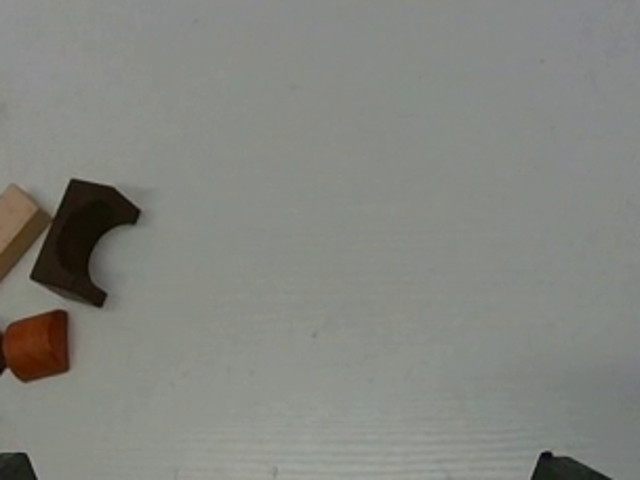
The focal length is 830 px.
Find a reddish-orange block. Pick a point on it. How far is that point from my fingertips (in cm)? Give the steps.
Where the fingertips would meet: at (277, 473), depth ≈ 14.9 cm
Reddish-orange block: at (34, 340), depth ≈ 43.6 cm
Forward = object depth − fingertip depth = 43.6 − 14.9 = 28.7 cm
Right of the fingertips ≈ -12.7 cm
Down from the fingertips ≈ -3.0 cm
Total distance = √(forward² + right² + down²) = √(28.7² + (-12.7)² + (-3.0)²) = 31.5 cm
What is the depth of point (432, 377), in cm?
37.0
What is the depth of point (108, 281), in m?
0.450
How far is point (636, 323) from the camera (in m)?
0.345
